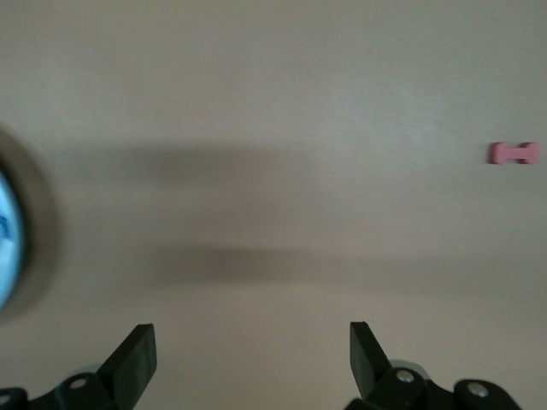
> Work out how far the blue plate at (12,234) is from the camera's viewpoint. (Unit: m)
0.259 m
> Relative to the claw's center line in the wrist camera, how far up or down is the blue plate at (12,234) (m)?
0.026 m up
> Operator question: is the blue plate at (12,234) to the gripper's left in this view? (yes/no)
yes
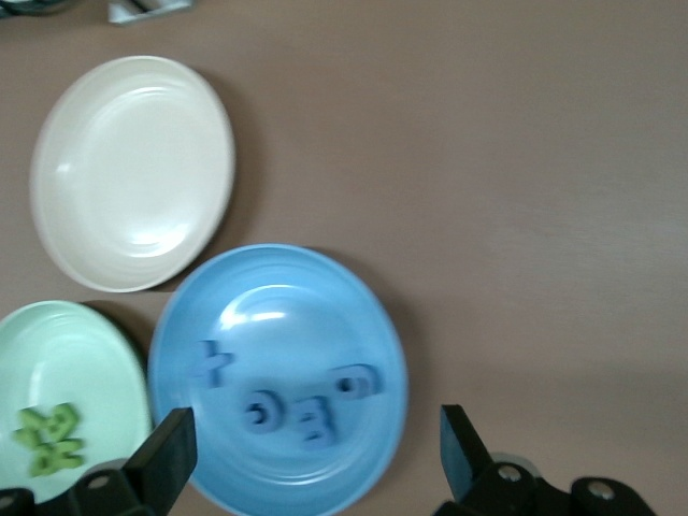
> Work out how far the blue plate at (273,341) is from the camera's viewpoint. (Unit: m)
0.320 m
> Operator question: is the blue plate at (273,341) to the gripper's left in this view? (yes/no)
yes
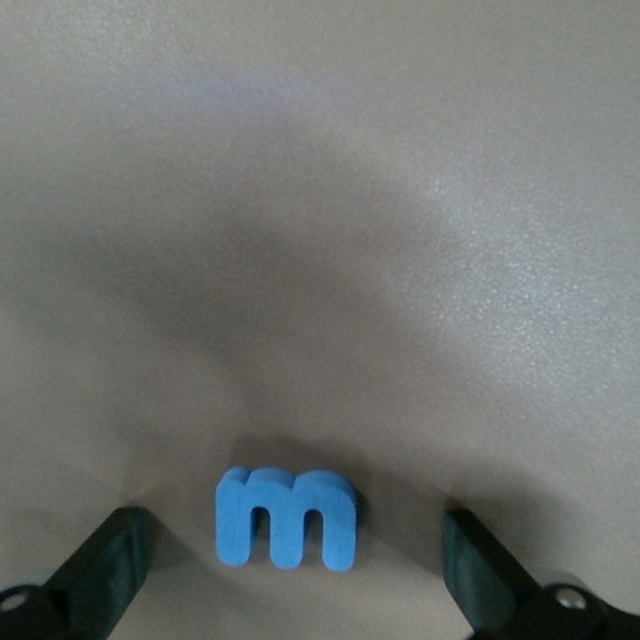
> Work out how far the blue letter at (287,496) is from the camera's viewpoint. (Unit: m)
0.130 m
